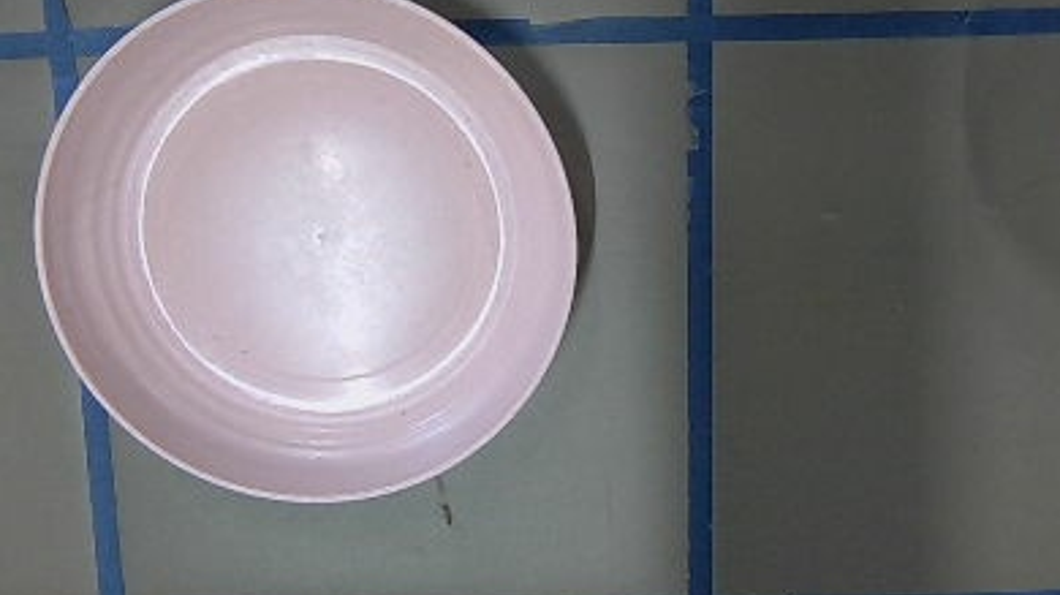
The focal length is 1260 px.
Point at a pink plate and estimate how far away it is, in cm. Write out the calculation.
Location: (305, 237)
Opposite edges: (36, 240), (577, 240)
Size in the image = 577 - 36 = 541 px
Physical size: about 20.5 cm
Distance = focal length * physical size / size in the image = 1260 * 20.5 / 541 = 47.7 cm
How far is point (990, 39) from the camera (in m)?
0.482
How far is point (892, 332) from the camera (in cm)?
50.3
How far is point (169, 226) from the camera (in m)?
0.492
